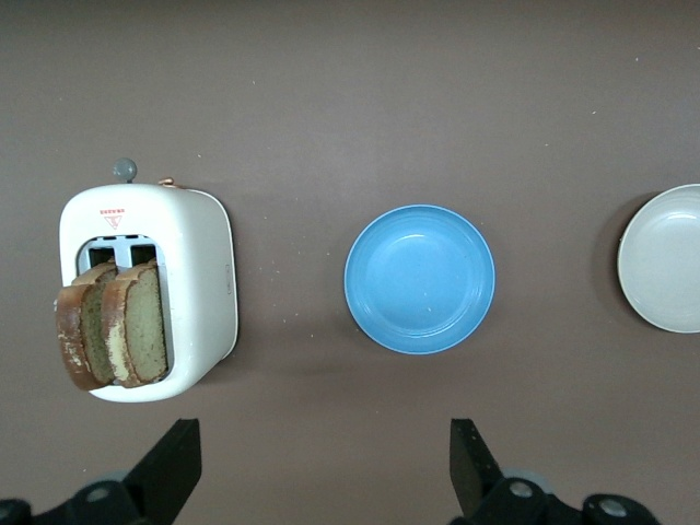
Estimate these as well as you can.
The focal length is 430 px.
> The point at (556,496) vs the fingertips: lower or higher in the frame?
lower
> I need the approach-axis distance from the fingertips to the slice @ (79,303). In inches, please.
7.7
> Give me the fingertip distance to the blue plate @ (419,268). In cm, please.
42.5
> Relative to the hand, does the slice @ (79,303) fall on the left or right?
left
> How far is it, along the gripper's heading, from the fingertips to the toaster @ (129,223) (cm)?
25.5
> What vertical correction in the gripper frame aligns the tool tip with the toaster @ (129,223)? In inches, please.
3.3 up
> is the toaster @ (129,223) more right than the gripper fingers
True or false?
false
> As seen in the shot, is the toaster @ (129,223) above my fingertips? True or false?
true
